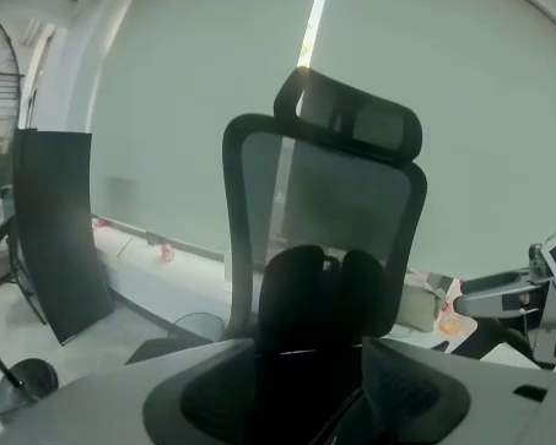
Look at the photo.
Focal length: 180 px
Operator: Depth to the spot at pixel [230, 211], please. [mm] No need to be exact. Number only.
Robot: 372
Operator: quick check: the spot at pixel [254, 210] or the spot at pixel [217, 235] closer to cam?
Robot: spot at pixel [254, 210]
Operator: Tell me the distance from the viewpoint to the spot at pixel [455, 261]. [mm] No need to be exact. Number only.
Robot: 600
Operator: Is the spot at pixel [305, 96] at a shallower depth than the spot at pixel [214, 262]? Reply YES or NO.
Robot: YES
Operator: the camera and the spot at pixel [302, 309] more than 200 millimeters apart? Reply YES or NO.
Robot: YES
